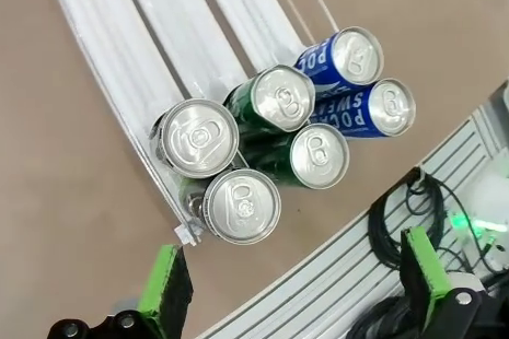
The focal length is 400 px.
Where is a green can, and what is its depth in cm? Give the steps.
Location: (274, 104)
Endpoints: (258, 74), (287, 132)
Span in pixels = √((287 - 258)² + (132 - 74)²) = 65 px
Actual span ≈ 4.9 cm
Depth = focal length × actual span / span in pixels = 400 × 4.9 / 65 = 30.2 cm
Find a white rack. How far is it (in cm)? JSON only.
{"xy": [154, 45], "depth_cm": 38.7}
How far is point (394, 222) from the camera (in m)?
0.665
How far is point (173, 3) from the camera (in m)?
0.399
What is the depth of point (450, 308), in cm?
9.1
